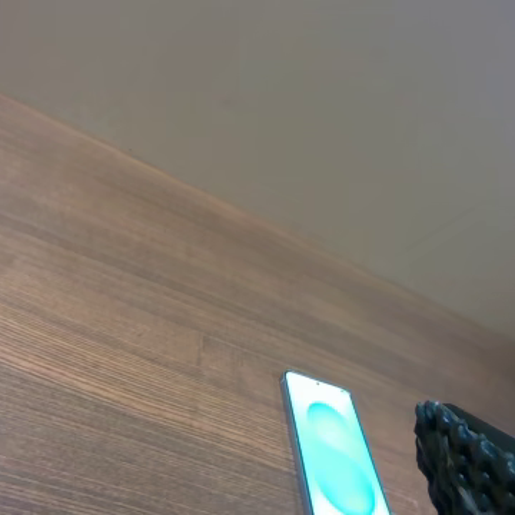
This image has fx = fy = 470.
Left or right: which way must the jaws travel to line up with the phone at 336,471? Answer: The phone at 336,471? right.
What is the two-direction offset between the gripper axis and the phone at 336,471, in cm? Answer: Move 9.0 cm right and 21.2 cm down.
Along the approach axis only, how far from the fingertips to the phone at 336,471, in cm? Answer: The phone at 336,471: 16.1 cm.
